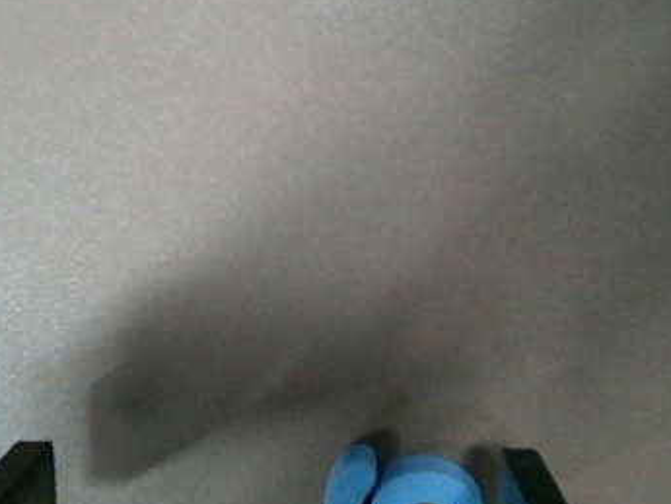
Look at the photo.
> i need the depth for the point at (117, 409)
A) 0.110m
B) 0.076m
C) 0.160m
C
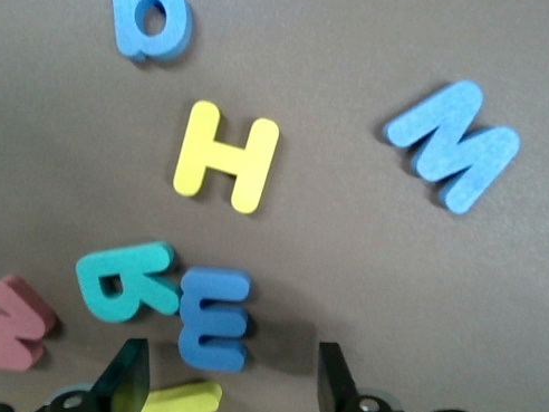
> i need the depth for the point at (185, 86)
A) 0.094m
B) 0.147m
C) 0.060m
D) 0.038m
B
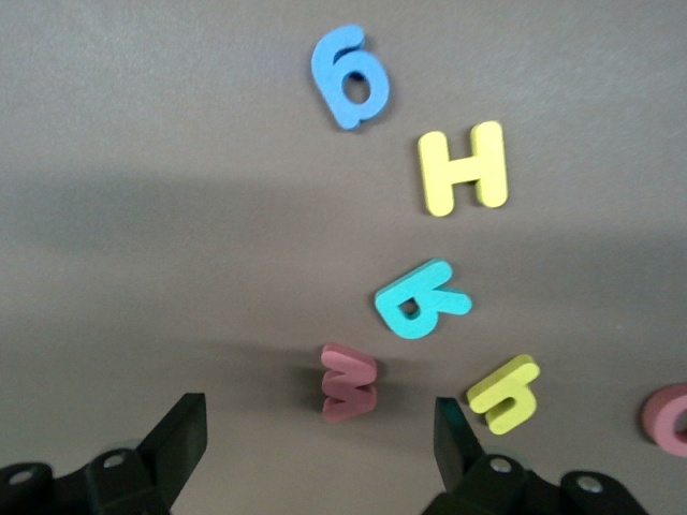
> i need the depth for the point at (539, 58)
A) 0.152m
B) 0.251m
A
